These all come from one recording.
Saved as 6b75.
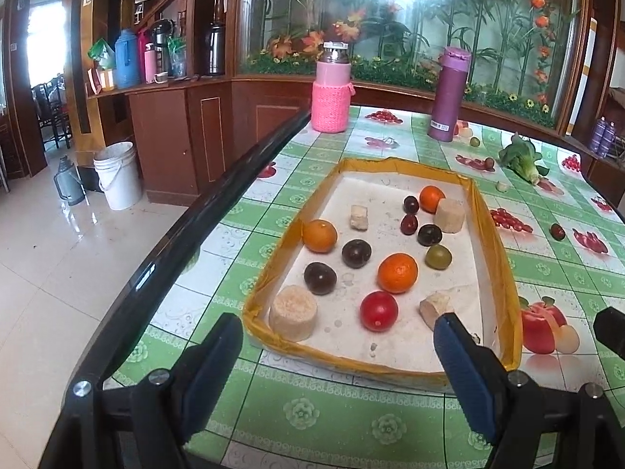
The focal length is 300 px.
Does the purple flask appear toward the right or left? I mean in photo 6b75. right
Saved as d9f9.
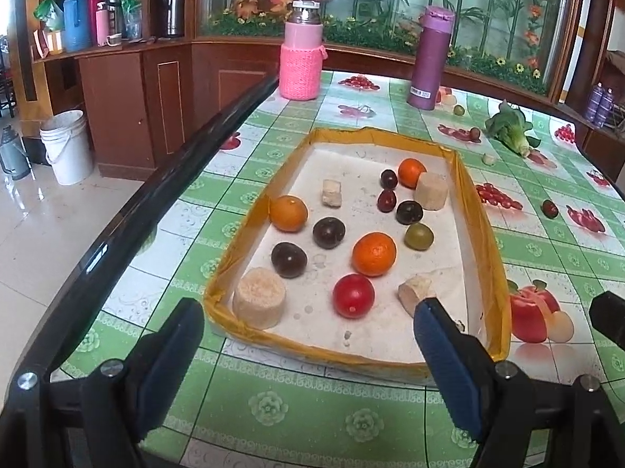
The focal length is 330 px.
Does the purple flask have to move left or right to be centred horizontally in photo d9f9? left
